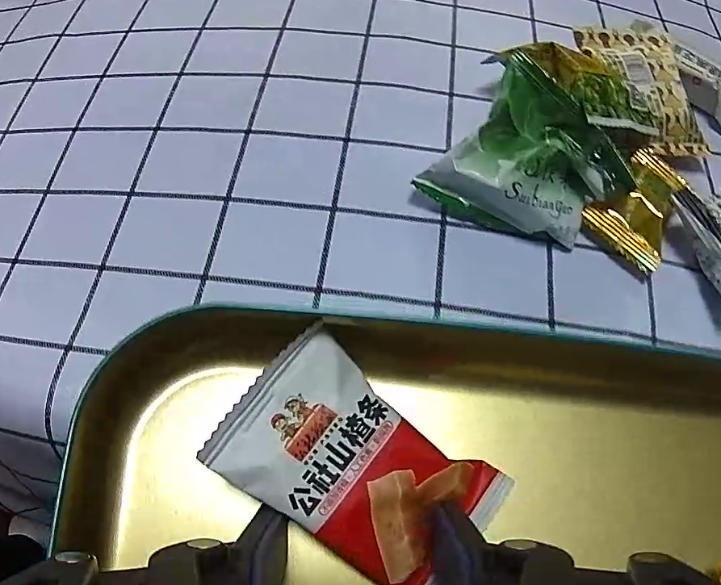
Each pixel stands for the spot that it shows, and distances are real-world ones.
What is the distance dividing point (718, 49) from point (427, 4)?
0.570ft

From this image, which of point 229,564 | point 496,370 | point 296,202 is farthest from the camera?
point 296,202

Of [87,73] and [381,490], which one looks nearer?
[381,490]

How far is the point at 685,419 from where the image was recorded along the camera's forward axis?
180 millimetres

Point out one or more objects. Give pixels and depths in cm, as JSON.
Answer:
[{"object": "red-and-white hawthorn snack packet", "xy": [351, 472], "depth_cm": 15.0}]

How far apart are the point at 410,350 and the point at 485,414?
1.22 inches

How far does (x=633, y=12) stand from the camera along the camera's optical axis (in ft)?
0.980

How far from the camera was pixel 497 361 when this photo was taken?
6.93 inches

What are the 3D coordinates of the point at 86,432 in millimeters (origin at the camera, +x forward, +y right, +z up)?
(142, -71, -35)

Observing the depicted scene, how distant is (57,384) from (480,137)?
16.9cm

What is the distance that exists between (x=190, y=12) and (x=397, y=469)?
254mm

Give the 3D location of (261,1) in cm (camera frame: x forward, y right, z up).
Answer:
(28.6, -5.1, 15.4)

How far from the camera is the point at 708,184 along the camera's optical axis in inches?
9.45

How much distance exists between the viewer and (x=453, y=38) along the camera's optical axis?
0.274 m

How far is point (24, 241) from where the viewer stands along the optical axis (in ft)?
0.713

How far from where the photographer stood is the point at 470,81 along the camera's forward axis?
0.852 feet

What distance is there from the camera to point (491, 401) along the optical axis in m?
0.179
